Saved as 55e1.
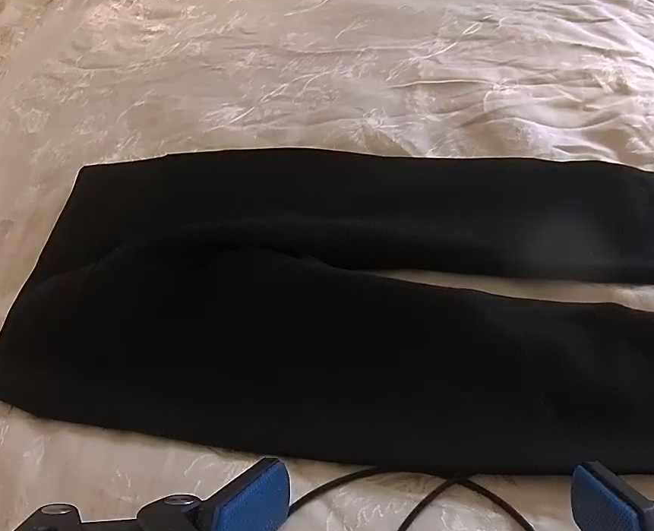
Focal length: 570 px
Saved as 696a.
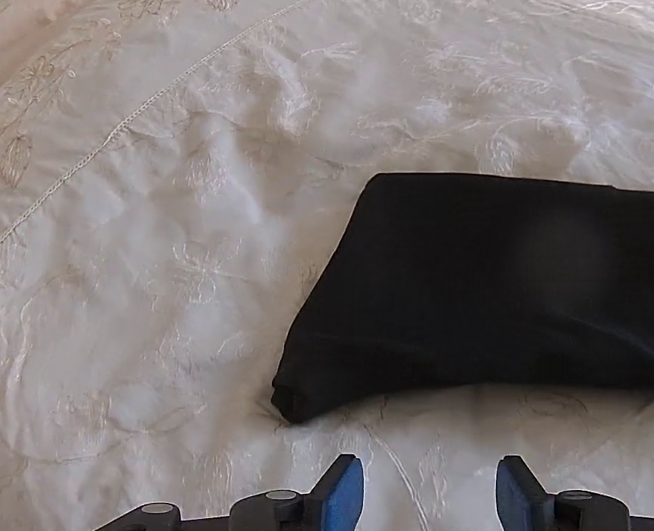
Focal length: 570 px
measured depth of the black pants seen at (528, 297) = 32.9 cm.
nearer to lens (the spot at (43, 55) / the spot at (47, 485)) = The spot at (47, 485).
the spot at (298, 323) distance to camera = 33.9 cm.
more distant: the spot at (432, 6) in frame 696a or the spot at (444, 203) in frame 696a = The spot at (432, 6) in frame 696a.
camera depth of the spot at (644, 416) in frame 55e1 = 26.9 cm.
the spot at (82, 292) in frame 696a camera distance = 39.4 cm.
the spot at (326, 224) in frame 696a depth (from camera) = 40.2 cm.
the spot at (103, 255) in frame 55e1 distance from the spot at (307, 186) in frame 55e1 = 17.9 cm.
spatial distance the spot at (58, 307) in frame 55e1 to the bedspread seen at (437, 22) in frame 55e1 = 50.0 cm.
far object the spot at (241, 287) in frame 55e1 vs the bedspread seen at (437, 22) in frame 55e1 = The bedspread seen at (437, 22) in frame 55e1.
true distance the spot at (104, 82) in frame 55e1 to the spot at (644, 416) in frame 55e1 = 71.6 cm.
